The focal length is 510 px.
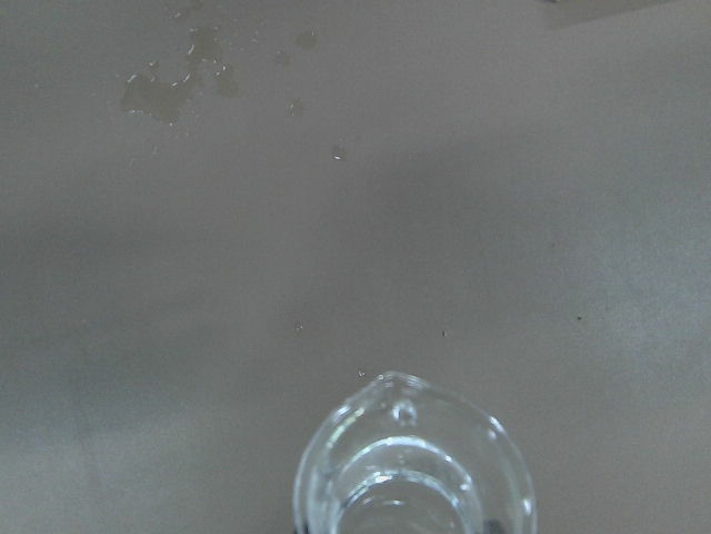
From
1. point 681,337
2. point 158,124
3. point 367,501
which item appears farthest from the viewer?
point 158,124

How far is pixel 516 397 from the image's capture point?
363 millimetres

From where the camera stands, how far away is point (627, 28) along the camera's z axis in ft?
1.215

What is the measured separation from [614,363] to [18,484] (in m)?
0.443

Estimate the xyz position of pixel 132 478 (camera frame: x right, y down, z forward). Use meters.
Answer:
(-0.164, 0.156, 0.375)

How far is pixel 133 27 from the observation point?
0.391 metres

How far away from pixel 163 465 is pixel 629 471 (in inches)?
13.01

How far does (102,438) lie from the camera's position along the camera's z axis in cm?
37.7

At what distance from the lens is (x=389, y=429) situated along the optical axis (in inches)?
9.45

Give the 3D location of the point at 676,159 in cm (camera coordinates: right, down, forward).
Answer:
(22.7, -7.5, 36.4)

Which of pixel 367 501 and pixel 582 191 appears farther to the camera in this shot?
pixel 582 191

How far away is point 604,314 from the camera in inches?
14.25

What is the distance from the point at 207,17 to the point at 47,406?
1.034ft

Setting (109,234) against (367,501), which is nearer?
(367,501)

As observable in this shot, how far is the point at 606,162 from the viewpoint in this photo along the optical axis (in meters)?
0.367

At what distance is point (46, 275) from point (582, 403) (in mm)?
403

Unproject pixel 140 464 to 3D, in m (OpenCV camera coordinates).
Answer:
(-0.158, 0.145, 0.375)

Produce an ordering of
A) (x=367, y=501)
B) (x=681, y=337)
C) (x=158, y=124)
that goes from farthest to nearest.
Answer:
1. (x=158, y=124)
2. (x=681, y=337)
3. (x=367, y=501)

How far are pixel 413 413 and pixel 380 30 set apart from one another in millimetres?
279

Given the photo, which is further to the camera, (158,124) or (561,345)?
(158,124)

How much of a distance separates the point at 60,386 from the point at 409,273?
0.272m

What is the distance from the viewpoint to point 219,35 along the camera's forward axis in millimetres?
387

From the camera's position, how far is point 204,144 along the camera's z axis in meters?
0.384
